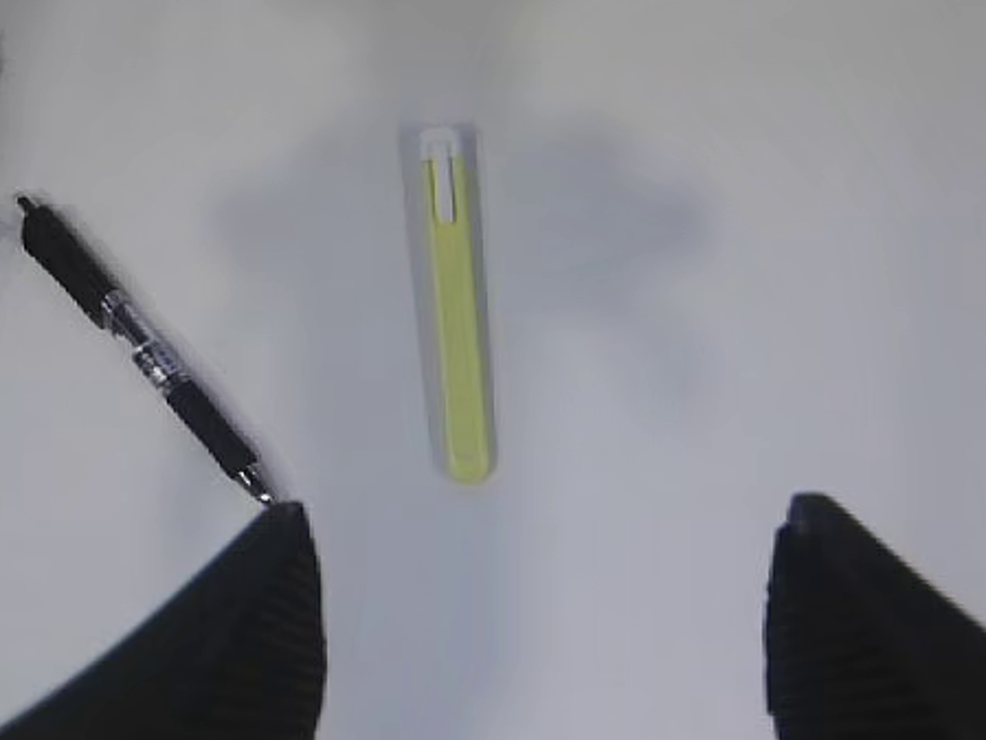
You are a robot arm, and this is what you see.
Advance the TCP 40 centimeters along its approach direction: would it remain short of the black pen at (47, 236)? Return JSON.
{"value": false}
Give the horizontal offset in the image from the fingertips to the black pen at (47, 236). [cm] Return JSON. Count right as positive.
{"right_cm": -17}
